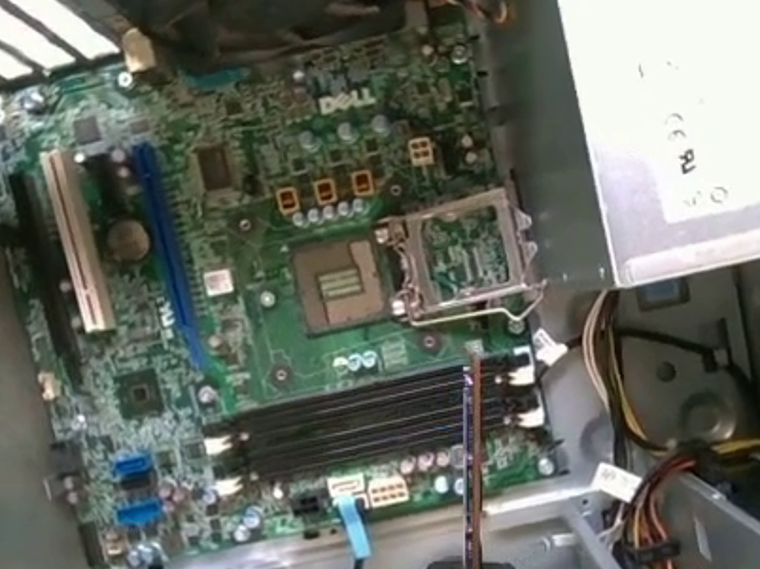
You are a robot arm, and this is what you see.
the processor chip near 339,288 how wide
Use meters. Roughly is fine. 0.04 m
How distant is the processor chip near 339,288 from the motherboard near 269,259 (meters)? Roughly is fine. 0.04 m
